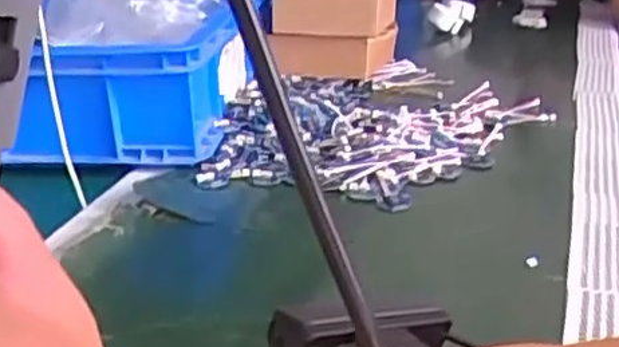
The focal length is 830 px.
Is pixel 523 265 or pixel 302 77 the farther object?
pixel 302 77

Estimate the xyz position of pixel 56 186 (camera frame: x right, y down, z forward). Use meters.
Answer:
(-0.247, 0.013, 0.809)

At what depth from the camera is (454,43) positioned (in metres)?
1.32

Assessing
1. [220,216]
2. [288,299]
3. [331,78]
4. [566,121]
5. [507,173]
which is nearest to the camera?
[288,299]

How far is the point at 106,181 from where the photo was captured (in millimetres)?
808

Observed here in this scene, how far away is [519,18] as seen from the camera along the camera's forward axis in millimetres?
1466

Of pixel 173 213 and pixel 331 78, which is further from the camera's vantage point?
pixel 331 78

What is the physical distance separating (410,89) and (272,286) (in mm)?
513

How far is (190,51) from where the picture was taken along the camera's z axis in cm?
74.5

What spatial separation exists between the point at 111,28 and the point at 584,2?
3.105 ft

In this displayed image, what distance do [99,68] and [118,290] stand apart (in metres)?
0.26

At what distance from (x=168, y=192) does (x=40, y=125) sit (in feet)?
0.47

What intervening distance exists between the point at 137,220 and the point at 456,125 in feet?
1.21

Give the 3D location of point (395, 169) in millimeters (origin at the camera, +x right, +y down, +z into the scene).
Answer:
(80, -4, 769)

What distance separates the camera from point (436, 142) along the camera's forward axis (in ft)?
2.74

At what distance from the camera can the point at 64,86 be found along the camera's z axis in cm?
75.0

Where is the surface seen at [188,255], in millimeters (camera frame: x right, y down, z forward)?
(-94, 63, 642)

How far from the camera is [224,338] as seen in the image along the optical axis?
0.54m

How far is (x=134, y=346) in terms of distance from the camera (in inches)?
20.81

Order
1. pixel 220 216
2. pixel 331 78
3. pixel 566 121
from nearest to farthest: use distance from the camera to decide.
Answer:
1. pixel 220 216
2. pixel 566 121
3. pixel 331 78

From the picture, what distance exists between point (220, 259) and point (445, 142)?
0.30m

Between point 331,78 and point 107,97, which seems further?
point 331,78

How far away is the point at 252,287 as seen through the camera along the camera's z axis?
0.60 metres
